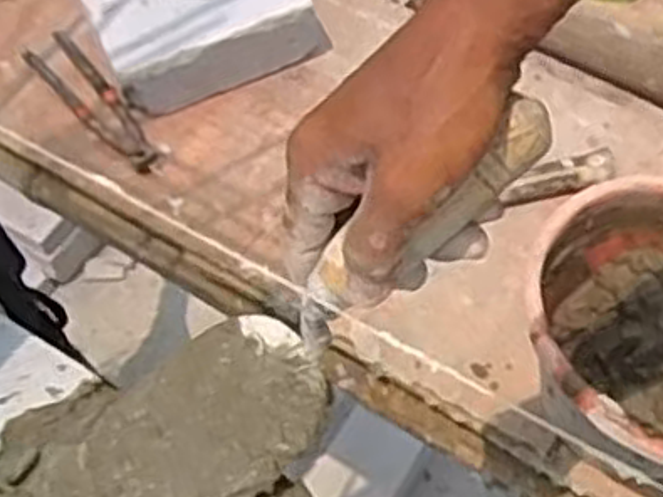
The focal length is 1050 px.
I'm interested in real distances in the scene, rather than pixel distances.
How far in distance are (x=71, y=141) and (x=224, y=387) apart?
69.0 cm

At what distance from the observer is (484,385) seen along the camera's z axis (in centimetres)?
93.3

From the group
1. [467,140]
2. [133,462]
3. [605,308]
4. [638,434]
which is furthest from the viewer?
[605,308]

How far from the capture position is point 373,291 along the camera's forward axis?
40.6 cm

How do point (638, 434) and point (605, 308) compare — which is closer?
point (638, 434)

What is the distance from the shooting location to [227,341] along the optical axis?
48.3cm

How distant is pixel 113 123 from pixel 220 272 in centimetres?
22.2

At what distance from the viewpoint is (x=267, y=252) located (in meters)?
1.011

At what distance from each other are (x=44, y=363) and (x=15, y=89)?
28.91 inches

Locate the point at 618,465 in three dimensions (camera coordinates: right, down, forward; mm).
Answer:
(244, 184, 882)

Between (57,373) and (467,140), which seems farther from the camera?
(57,373)

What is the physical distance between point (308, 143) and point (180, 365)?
0.143m

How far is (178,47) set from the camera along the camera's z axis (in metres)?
1.063

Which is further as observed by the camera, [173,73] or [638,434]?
[173,73]

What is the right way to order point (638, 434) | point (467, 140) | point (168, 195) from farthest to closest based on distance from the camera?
point (168, 195) → point (638, 434) → point (467, 140)

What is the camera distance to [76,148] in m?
1.099

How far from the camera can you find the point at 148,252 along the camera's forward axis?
3.532 ft

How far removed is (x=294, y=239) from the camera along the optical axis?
42.3cm

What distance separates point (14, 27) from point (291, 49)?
1.137 feet

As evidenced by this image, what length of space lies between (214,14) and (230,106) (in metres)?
0.095

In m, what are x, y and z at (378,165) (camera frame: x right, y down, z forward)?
(0.017, -0.030, 0.377)

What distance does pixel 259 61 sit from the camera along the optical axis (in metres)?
1.099

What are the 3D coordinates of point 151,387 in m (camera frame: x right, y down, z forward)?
(-0.083, 0.064, 0.486)
